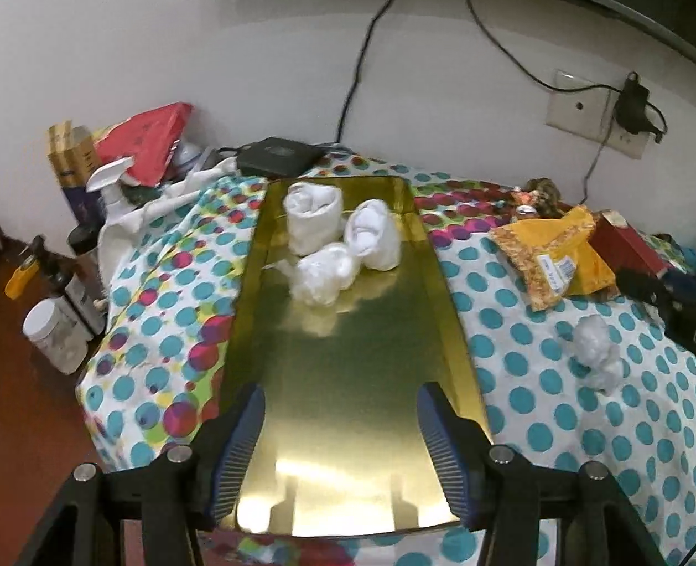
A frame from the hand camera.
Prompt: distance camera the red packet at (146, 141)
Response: around 0.475 metres

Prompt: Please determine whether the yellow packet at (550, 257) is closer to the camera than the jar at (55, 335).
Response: yes

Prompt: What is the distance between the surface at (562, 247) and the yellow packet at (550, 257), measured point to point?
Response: around 0.018 metres

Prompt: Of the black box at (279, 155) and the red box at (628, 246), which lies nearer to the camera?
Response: the red box

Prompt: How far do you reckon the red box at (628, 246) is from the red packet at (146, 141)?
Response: around 0.654 metres

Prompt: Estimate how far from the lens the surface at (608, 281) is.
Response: around 0.279 metres

